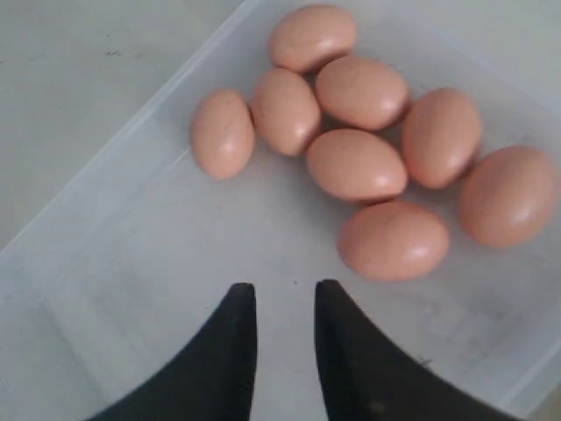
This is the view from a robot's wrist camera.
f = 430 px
Q1. between pixel (426, 244) and pixel (432, 40) which is further from camera
A1. pixel (432, 40)

Q2. camera-to-bare box floor at (132, 254) minus camera-to-pixel (338, 298)?
A2. about 20.5cm

Q3. What's nearer the camera in this picture, pixel (322, 316) or the eggs at (355, 161)?
A3. pixel (322, 316)

Q4. Work out how far pixel (503, 24) is from the camera's viewpoint.
A4. about 28.2cm

Q5. From where the camera is, is pixel (375, 225) the more distant one compared to pixel (141, 200)? (yes/no)
A5. no

Q6. If you stretched a string from the bare box floor at (132, 254) straight to the eggs at (355, 161), how long would it be?
A6. about 17.5cm

Q7. How distant is pixel (322, 316) from pixel (141, 200)?
A7. about 24.3cm

